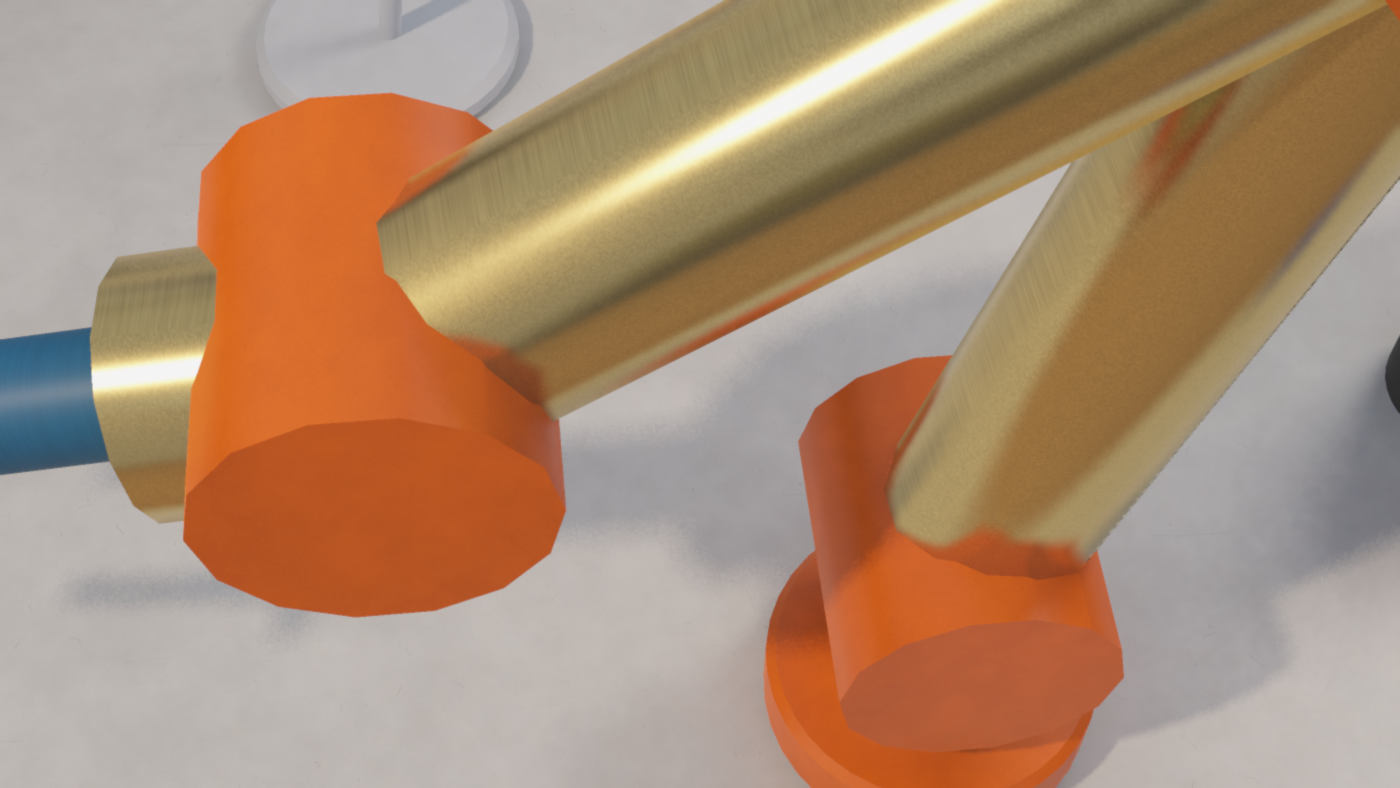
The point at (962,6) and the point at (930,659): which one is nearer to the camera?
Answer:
the point at (962,6)
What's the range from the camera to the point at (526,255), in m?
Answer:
0.538 meters
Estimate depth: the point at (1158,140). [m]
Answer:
0.569 meters
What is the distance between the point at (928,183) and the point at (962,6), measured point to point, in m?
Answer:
0.047 meters
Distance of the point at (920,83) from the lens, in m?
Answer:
0.500 meters
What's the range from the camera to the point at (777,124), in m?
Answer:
0.512 meters
